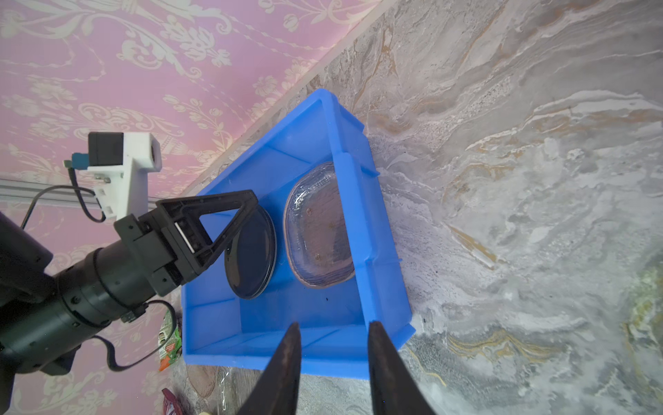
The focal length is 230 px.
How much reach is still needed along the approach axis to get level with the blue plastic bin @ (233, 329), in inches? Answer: Roughly 8.7 in.
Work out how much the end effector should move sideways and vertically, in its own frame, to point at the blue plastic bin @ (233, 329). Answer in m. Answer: Move 0.178 m to the left and 0.297 m down.
